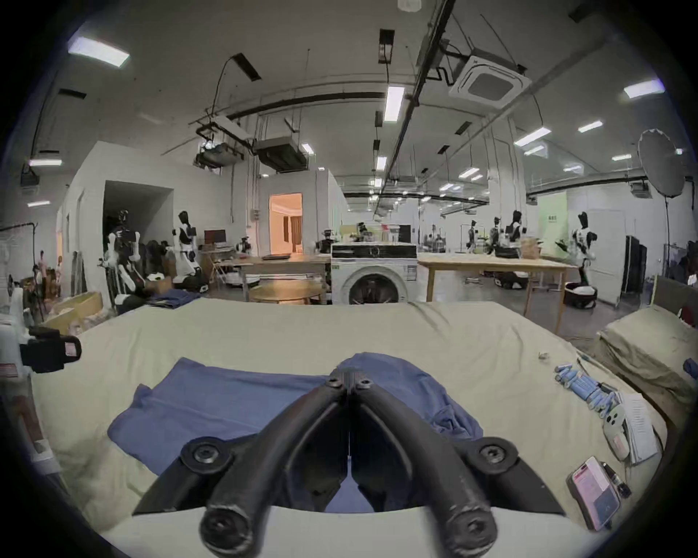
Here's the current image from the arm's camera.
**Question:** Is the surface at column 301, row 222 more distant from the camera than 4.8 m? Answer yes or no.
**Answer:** yes

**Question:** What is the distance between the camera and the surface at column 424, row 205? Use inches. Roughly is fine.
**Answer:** ~299 in

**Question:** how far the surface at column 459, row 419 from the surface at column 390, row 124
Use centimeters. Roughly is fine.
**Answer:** ~849 cm

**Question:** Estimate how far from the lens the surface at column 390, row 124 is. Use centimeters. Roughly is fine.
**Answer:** ~616 cm

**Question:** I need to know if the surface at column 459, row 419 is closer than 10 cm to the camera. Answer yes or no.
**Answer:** no

